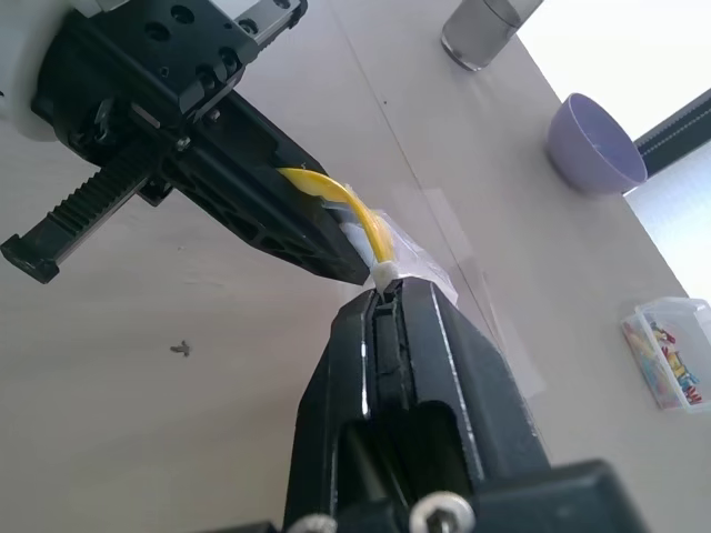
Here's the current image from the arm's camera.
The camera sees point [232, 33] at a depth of 4.6 in.
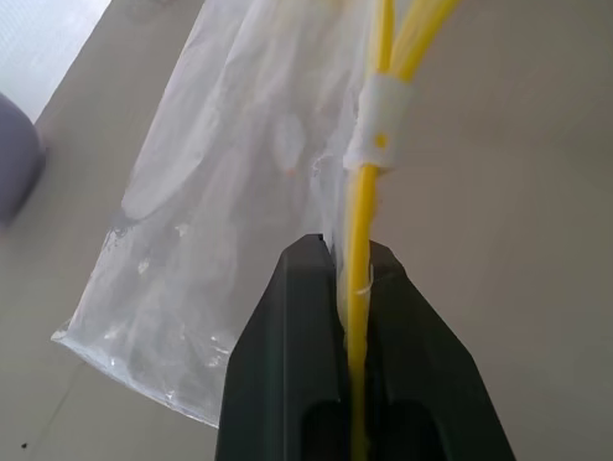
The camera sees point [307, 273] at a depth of 2.8 in.
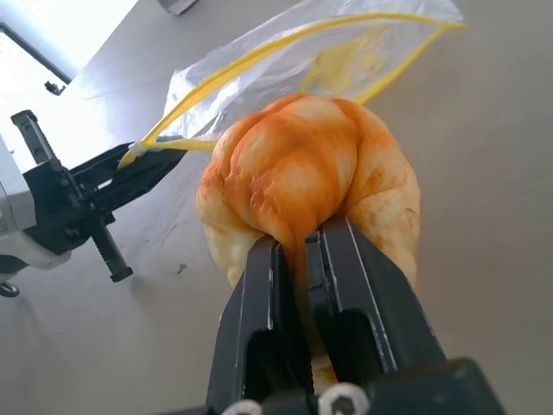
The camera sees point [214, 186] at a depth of 3.7 in.
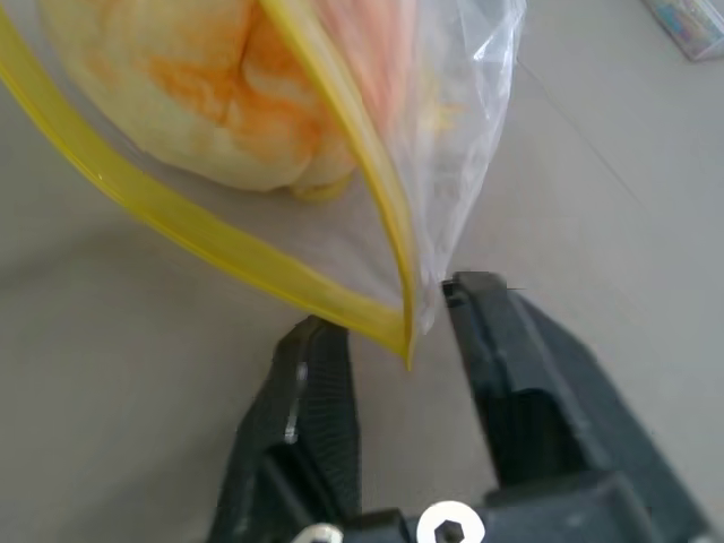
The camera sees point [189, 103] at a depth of 3.5 in.
